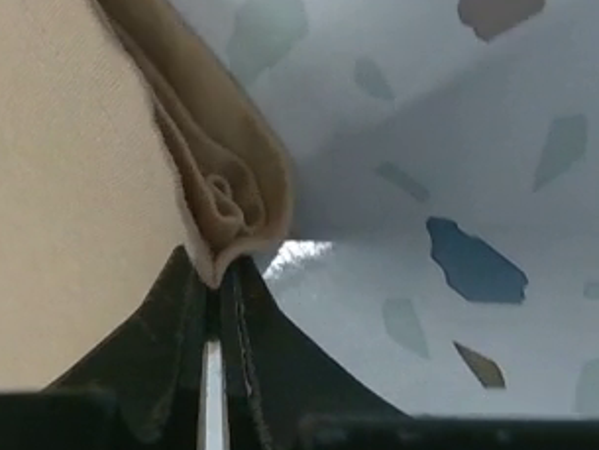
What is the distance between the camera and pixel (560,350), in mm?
148
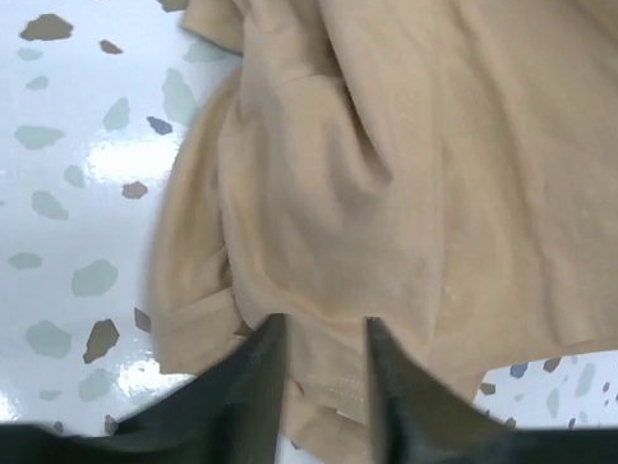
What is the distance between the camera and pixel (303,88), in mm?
205
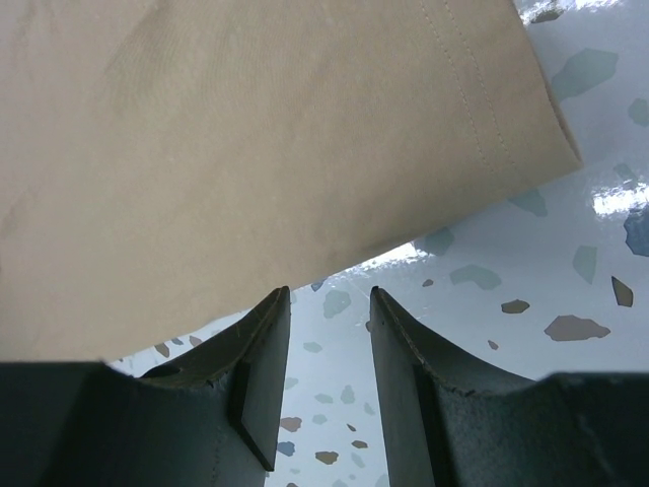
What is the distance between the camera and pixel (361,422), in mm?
224
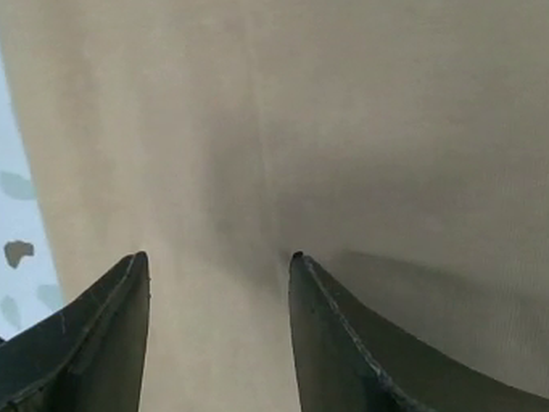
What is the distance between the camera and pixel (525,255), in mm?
144
